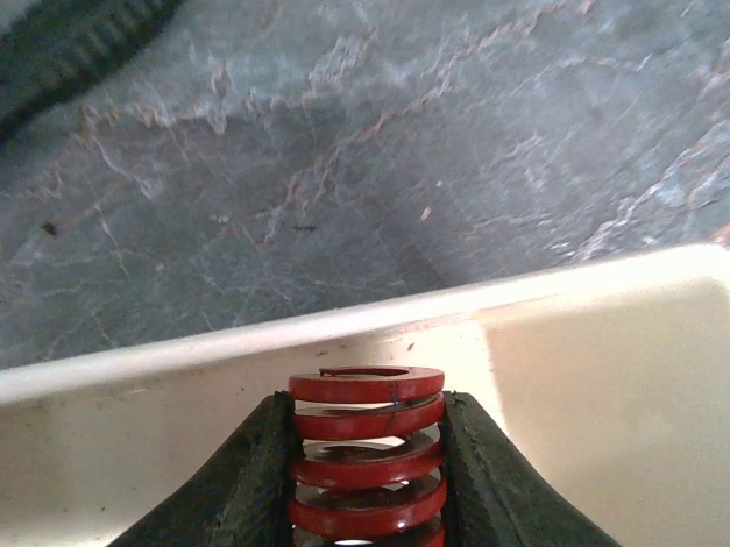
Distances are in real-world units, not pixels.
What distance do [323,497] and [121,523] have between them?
0.06m

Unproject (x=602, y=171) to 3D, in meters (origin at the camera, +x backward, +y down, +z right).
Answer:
(-0.145, -0.033, 0.077)

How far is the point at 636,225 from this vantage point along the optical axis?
0.473 feet

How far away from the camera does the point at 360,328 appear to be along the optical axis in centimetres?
11.9

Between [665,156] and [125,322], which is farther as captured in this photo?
[665,156]

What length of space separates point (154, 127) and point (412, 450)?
0.10 meters

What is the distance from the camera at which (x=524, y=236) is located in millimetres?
137

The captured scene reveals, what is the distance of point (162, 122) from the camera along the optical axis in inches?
4.82

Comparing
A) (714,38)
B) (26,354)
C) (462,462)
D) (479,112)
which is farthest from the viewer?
(714,38)

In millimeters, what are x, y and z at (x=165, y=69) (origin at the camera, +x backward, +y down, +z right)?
(-124, -56, -54)

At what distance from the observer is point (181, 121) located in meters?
0.12

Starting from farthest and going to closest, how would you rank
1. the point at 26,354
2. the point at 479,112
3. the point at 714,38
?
the point at 714,38 > the point at 479,112 > the point at 26,354

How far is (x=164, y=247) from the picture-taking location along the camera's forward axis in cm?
11.8

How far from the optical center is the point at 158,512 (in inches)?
2.14

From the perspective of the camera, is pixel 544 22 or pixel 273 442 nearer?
pixel 273 442

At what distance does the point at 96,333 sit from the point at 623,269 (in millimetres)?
117

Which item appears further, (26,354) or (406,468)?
(26,354)

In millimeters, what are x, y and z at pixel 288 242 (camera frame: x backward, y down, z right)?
(-124, -8, -21)

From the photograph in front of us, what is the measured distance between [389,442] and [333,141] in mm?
85

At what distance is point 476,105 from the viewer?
140 millimetres

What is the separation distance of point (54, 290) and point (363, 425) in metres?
0.09

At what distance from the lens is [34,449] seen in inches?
4.11

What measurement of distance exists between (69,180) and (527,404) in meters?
0.13
